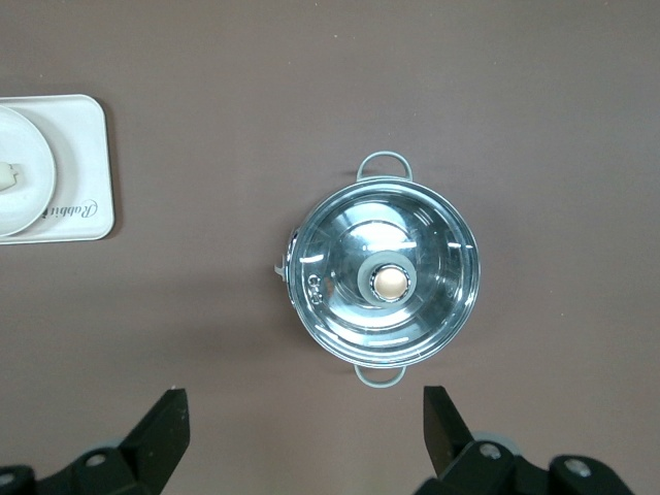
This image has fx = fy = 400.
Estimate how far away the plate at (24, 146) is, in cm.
60.8
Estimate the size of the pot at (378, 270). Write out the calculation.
True size ≈ 24.0 cm
Edge pixels: (316, 340), (451, 205)
Size in pixels = √((451 - 316)² + (340 - 205)²) = 191 px
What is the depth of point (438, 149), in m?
0.620
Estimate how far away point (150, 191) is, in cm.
62.0
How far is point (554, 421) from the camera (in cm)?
66.3
